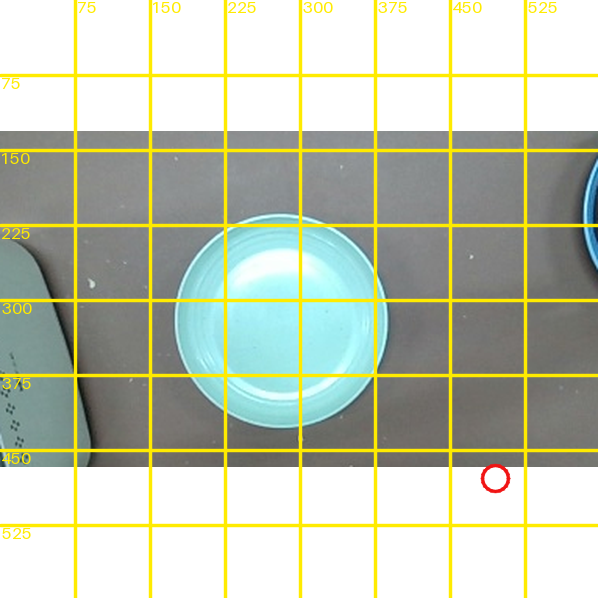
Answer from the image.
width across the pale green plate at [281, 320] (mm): 201
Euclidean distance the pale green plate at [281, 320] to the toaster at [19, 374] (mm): 236
